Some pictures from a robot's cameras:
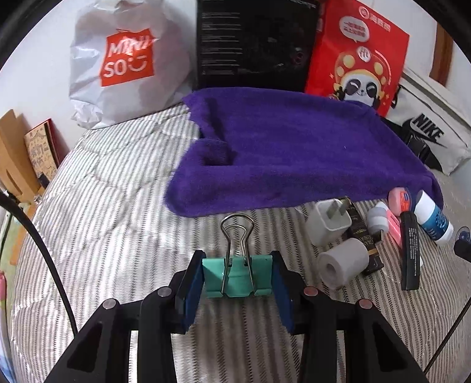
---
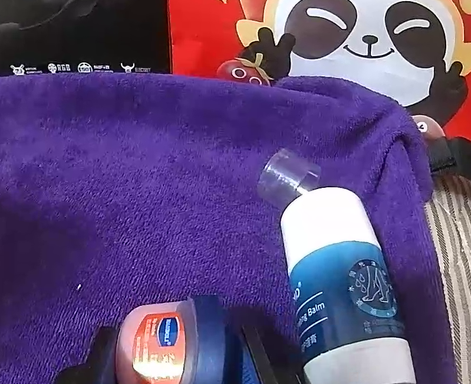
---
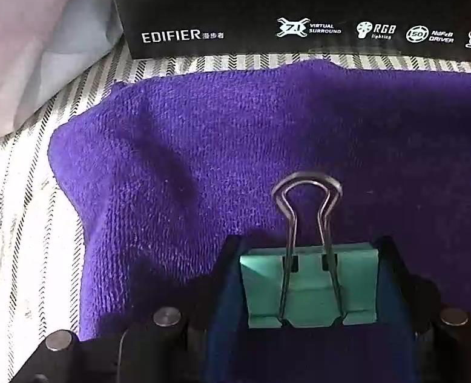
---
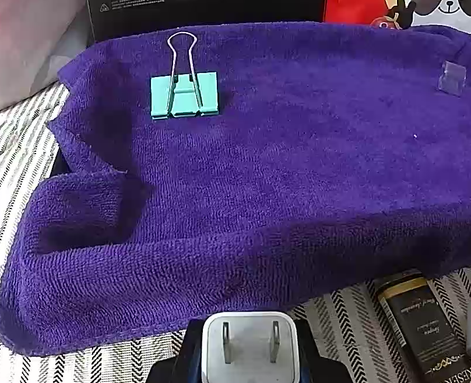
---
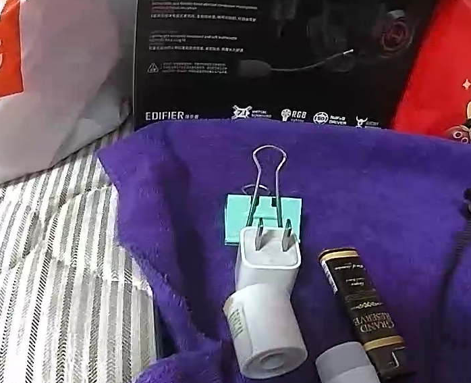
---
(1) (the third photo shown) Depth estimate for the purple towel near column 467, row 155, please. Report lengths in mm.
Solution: 135 millimetres
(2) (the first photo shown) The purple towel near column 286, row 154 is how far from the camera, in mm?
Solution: 209 millimetres
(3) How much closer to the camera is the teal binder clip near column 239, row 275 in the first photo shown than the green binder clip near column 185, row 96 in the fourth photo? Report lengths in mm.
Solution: 111 millimetres
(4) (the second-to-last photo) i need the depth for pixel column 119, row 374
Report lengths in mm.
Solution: 109 millimetres
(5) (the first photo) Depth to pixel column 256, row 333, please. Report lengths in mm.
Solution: 94 millimetres
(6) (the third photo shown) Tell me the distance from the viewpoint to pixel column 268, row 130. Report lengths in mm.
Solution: 127 millimetres
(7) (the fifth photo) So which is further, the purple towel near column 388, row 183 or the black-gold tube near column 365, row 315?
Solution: the purple towel
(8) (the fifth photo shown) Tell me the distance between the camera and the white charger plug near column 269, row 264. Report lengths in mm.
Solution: 178 millimetres
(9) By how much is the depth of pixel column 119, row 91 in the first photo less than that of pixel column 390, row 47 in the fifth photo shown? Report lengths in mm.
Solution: 70 millimetres
